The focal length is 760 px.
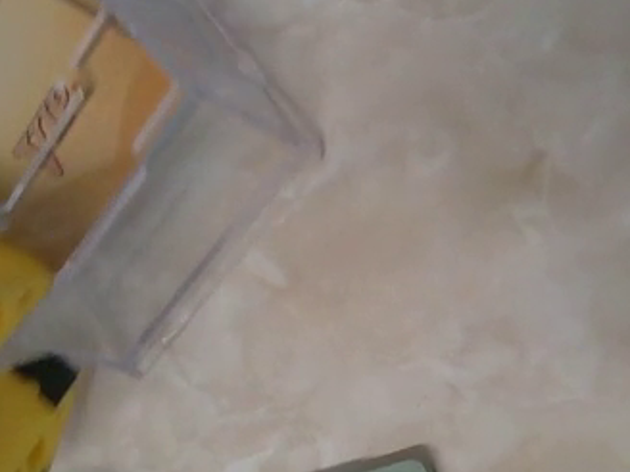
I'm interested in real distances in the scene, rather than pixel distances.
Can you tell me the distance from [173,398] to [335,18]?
13.2 centimetres

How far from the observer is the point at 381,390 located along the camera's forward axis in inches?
8.02

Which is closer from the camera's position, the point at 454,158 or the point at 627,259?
the point at 627,259

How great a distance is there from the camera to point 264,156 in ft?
0.78

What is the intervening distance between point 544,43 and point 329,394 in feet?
0.36

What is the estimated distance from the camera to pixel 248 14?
0.809 feet

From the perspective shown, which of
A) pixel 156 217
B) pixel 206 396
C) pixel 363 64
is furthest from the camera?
pixel 156 217

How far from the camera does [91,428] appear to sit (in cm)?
27.7

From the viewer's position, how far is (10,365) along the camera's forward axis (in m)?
0.26

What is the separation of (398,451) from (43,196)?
0.433 feet

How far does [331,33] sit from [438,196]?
6.3cm

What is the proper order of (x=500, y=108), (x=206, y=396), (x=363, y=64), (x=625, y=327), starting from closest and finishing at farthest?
(x=625, y=327) < (x=500, y=108) < (x=363, y=64) < (x=206, y=396)

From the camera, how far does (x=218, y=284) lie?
244 millimetres

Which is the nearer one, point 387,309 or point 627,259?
point 627,259

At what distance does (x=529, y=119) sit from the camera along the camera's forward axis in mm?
185

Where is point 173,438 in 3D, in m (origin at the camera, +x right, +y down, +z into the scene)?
(-0.046, 0.067, 0.250)

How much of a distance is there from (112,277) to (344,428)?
0.368 feet

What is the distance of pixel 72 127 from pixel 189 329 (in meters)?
0.07

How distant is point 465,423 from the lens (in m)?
0.19

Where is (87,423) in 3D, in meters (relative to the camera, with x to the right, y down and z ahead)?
(-0.082, 0.068, 0.278)

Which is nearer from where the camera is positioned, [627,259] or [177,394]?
[627,259]

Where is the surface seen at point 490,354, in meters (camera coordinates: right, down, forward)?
(0.044, 0.029, 0.185)

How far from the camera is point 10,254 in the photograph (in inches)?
8.79
